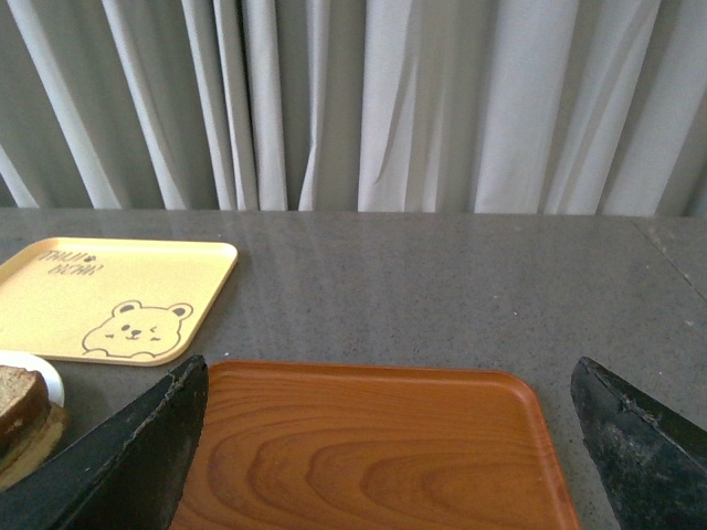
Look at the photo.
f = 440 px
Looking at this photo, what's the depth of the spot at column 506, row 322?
47.3 centimetres, roughly.
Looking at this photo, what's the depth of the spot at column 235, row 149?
64.8 centimetres, roughly.
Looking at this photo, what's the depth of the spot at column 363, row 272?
56.0 centimetres, roughly.
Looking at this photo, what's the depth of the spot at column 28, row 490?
6.1 centimetres, roughly.
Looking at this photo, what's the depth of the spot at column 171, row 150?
67.8 centimetres, roughly.
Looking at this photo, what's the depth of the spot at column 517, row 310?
48.9 centimetres, roughly.
